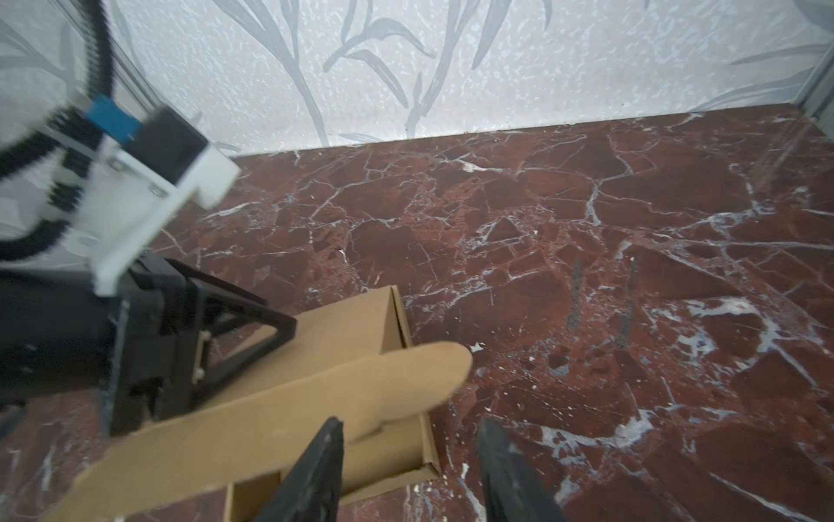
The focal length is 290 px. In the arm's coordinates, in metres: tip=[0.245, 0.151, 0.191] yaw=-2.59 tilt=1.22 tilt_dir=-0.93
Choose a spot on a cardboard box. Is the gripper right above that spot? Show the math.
Cardboard box: at (296, 381)
Going straight down, the gripper lands at: (465, 501)
Gap right in the picture ≈ -0.065 m
Gap up in the picture ≈ 0.032 m
Picture right, in the arm's axes = (cos(yaw), sin(yaw)) = (cos(-2.59), sin(-2.59)) = (-0.852, -0.524)
Picture up, in the arm's axes = (-sin(yaw), cos(yaw)) = (0.524, -0.852)
Move = gap right × picture right + gap up × picture up = -0.065 × (-0.852, -0.524) + 0.032 × (0.524, -0.852) = (0.072, 0.007) m
Goal = tip + move = (0.245, 0.151) + (0.072, 0.007) = (0.317, 0.158) m
Length of the move = √(0.072² + 0.007²) = 0.072 m
Lined up (within 0.02 m)? 0.072 ≥ 0.02, so no
